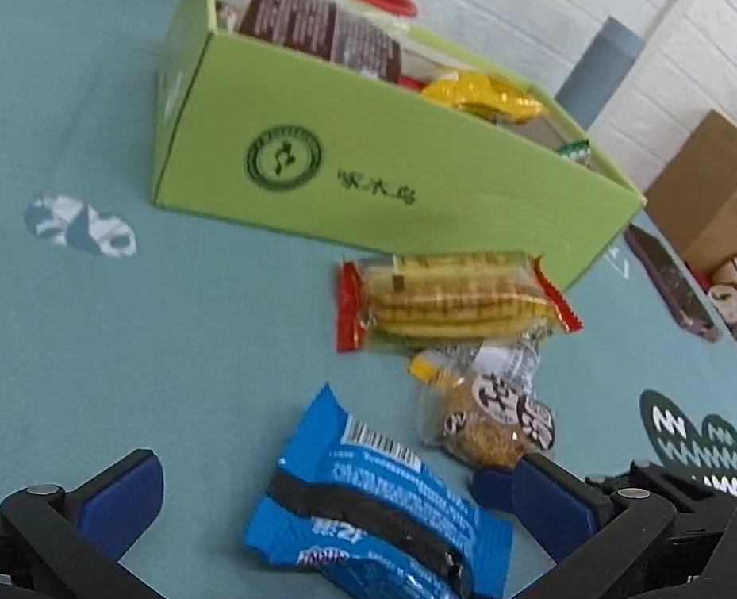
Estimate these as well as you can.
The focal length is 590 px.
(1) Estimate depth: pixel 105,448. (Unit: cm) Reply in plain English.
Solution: The distance from the camera to pixel 105,448 is 17.2 cm.
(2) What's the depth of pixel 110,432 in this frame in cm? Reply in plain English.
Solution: The depth of pixel 110,432 is 17.7 cm.
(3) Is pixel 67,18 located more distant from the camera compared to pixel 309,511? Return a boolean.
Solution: true
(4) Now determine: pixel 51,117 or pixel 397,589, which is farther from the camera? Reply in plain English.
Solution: Between pixel 51,117 and pixel 397,589, the more distant from the lens is pixel 51,117.
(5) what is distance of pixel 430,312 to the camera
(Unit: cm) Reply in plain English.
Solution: From the viewpoint of this photo, pixel 430,312 is 26.4 cm away.
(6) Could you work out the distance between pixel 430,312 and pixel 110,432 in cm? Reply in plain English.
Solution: The distance from pixel 430,312 to pixel 110,432 is 14.6 cm.
